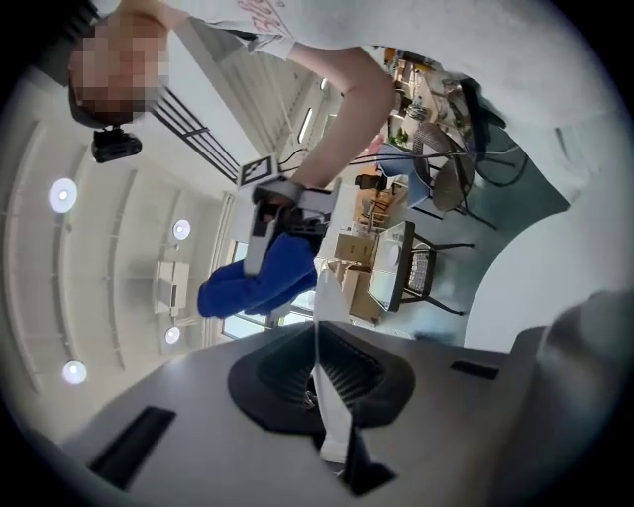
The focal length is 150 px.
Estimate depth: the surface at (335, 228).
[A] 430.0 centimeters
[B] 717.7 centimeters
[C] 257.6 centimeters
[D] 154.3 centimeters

A

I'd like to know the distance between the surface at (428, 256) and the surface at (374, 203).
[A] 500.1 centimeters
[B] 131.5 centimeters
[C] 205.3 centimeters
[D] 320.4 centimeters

D

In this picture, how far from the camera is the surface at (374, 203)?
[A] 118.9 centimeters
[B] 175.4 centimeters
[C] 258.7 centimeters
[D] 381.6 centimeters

D

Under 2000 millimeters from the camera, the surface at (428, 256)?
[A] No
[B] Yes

B

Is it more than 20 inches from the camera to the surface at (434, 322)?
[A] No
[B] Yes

B

